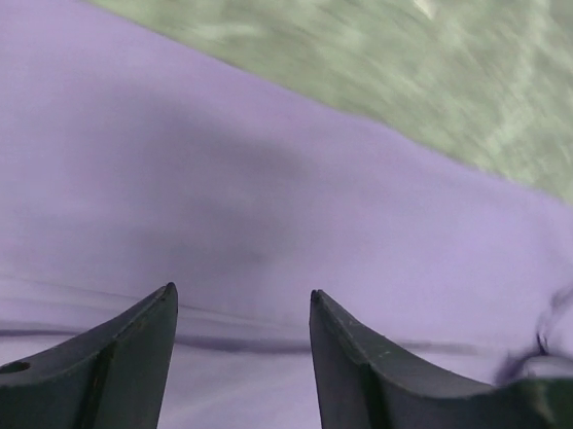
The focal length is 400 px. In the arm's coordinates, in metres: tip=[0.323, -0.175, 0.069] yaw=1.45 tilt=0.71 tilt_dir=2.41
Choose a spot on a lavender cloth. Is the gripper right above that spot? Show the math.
Lavender cloth: at (110, 164)
Spot straight below the gripper: (196, 252)
Gap right in the picture ≈ -0.036 m
Gap up in the picture ≈ 0.045 m
Picture right, in the arm's axes = (cos(yaw), sin(yaw)) = (cos(1.45), sin(1.45)) = (0.121, 0.993)
Picture up, in the arm's axes = (-sin(yaw), cos(yaw)) = (-0.993, 0.121)
Move = gap right × picture right + gap up × picture up = -0.036 × (0.121, 0.993) + 0.045 × (-0.993, 0.121) = (-0.049, -0.030) m
Target = tip + move = (0.323, -0.175) + (-0.049, -0.030) = (0.274, -0.205) m
Length of the move = √((-0.049)² + (-0.030)²) = 0.057 m
Lined up (within 0.02 m)? 0.057 ≥ 0.02, so no
